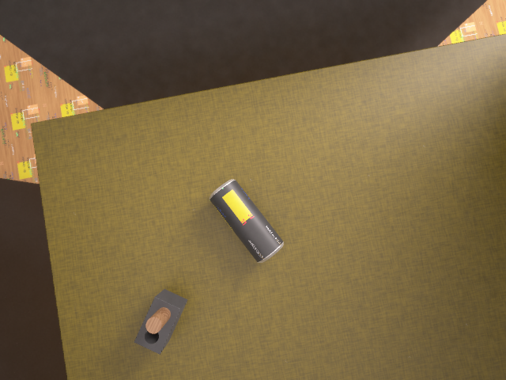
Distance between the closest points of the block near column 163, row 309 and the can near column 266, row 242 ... 13.1 centimeters
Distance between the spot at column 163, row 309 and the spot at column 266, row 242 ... 18.0 centimeters
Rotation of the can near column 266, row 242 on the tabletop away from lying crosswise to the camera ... 52°
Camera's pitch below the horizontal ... 85°
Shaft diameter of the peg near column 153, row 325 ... 2.2 centimeters
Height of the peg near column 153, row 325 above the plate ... 4.8 centimeters
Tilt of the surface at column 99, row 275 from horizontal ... 0°
